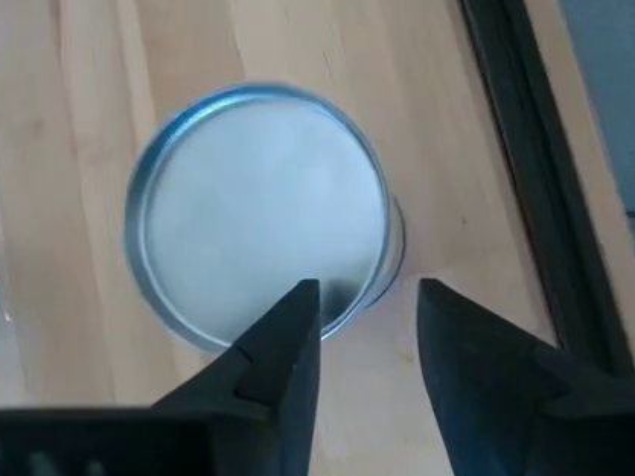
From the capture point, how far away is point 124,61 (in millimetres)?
244

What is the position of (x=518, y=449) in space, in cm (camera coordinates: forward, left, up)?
(6.4, -2.6, -2.7)

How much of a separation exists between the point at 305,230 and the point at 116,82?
0.569 ft

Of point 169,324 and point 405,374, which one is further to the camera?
point 405,374

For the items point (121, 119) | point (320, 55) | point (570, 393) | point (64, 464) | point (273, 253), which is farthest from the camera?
point (121, 119)

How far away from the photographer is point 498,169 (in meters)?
0.199

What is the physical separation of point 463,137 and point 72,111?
0.629ft

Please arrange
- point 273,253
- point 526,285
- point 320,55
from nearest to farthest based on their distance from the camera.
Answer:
point 273,253 → point 526,285 → point 320,55

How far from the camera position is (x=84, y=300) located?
0.240 m

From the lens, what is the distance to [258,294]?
12.3 centimetres

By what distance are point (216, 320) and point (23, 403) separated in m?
0.181

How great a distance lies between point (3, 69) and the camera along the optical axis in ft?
0.855

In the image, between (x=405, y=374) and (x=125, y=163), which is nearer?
(x=405, y=374)

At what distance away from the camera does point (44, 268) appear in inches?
9.72

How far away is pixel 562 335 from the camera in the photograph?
0.186m

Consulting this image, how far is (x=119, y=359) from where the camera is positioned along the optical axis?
234 mm

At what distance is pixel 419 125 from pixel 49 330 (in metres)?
0.201

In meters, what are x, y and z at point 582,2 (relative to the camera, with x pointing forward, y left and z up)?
(0.978, -0.539, 0.479)

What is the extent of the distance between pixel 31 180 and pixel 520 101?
0.235m

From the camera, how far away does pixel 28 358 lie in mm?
246

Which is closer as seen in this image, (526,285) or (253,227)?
(253,227)

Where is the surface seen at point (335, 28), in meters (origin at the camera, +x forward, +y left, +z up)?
(0.219, -0.008, 0.094)

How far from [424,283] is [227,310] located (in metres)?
0.049
